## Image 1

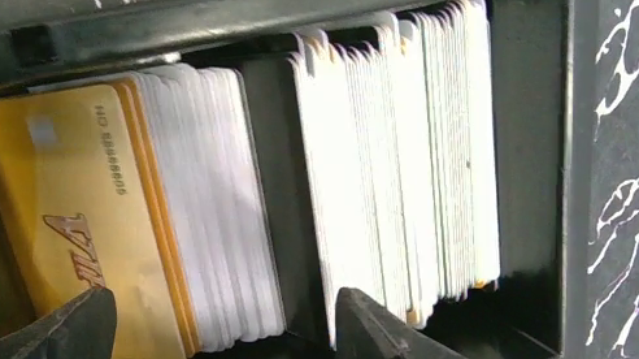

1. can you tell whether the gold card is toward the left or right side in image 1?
Left.
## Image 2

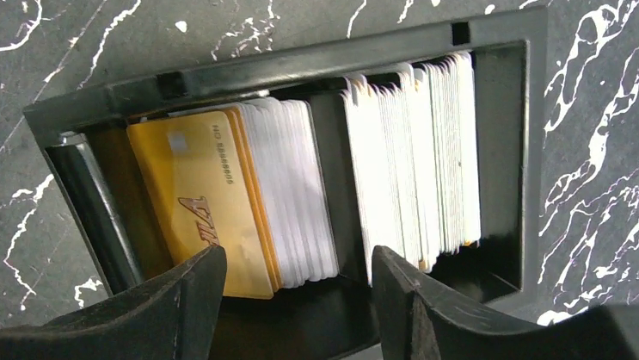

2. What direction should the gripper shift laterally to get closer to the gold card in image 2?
Left.
